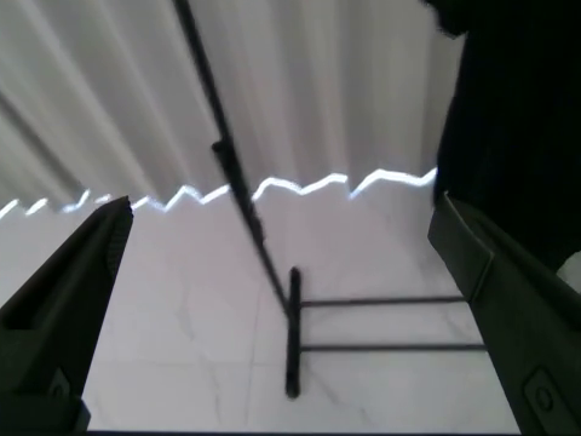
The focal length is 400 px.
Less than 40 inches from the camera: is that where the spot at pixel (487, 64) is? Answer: Yes.
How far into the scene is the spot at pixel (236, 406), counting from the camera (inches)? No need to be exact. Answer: 43 inches.
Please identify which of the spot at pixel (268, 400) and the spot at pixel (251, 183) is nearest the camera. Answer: The spot at pixel (268, 400).
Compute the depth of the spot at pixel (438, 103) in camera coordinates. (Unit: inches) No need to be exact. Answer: 50 inches.
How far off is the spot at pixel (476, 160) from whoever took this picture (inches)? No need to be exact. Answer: 29 inches.
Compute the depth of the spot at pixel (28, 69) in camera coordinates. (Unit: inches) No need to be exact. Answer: 43 inches.
